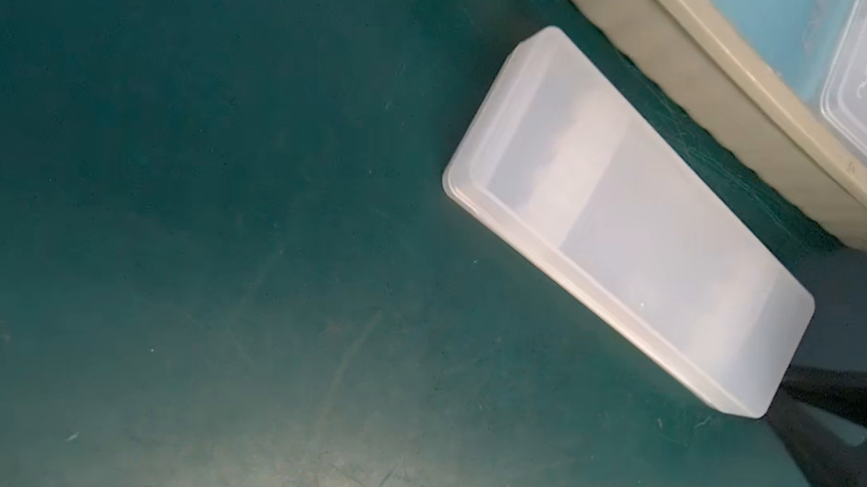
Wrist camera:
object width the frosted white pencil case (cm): 7.4
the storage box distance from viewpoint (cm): 20.6
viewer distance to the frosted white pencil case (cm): 22.9
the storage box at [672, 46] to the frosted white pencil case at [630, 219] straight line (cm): 6.4
